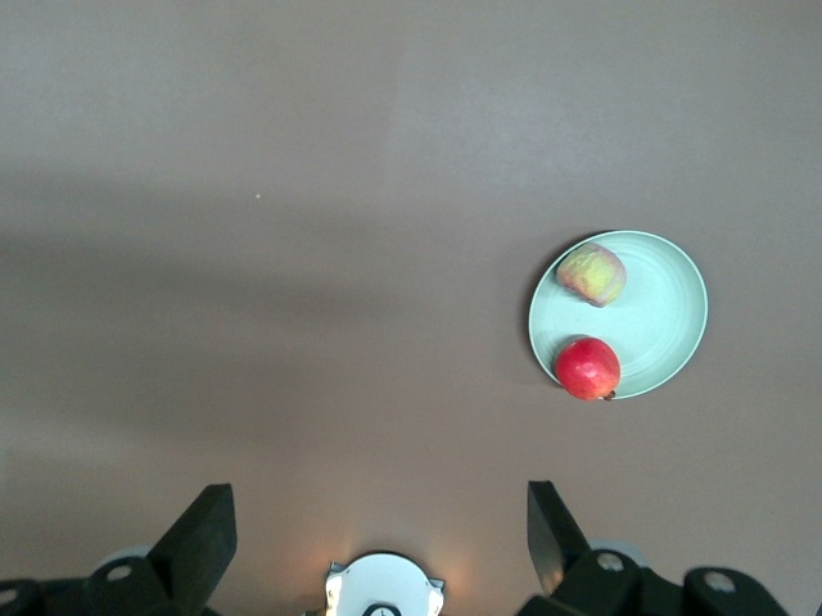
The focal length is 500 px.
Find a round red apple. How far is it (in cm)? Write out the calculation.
Location: (586, 366)
Opposite edges: (555, 368), (619, 368)
Size in the image = 619 − 555 = 64 px
Actual size ≈ 7.7 cm
Depth = focal length × actual size ÷ size in the image = 500 × 7.7 ÷ 64 = 60.2 cm
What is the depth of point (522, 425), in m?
0.704
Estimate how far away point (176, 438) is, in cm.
73.8
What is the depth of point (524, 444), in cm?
71.3
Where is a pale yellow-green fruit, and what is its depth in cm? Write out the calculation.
Location: (592, 272)
Opposite edges: (566, 256), (621, 290)
Size in the image = √((621 − 566)² + (290 − 256)²) = 65 px
Actual size ≈ 7.3 cm
Depth = focal length × actual size ÷ size in the image = 500 × 7.3 ÷ 65 = 56.2 cm
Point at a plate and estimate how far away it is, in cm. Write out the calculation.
Location: (651, 326)
Opposite edges: (536, 288), (702, 336)
Size in the image = √((702 − 536)² + (336 − 288)²) = 173 px
Actual size ≈ 22.0 cm
Depth = focal length × actual size ÷ size in the image = 500 × 22.0 ÷ 173 = 63.6 cm
